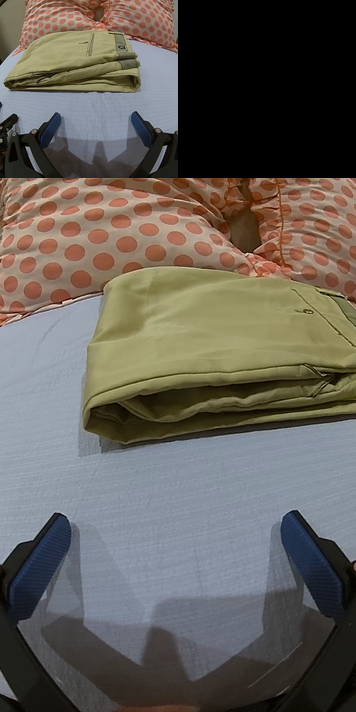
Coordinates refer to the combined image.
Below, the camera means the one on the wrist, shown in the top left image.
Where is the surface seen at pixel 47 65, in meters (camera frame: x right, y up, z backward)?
(-0.080, 0.044, -0.141)

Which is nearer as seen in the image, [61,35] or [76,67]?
[76,67]

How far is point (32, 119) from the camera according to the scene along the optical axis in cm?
12.0

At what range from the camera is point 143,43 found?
0.808 feet

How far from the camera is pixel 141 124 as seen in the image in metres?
0.072

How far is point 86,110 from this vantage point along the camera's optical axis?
124mm

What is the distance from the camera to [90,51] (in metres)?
0.157

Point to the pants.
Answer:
(71, 60)

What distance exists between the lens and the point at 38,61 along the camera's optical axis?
0.518ft

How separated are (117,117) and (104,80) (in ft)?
0.201

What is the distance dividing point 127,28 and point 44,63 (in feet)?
0.995

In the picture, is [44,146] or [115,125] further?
[115,125]

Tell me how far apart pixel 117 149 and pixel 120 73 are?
10.6 centimetres

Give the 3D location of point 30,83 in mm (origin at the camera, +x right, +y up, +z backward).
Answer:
(-124, 12, -147)

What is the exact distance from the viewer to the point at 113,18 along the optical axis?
0.777ft

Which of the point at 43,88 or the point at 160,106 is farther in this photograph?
the point at 43,88

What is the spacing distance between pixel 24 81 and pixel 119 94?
0.196 meters

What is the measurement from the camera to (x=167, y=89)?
0.125 m
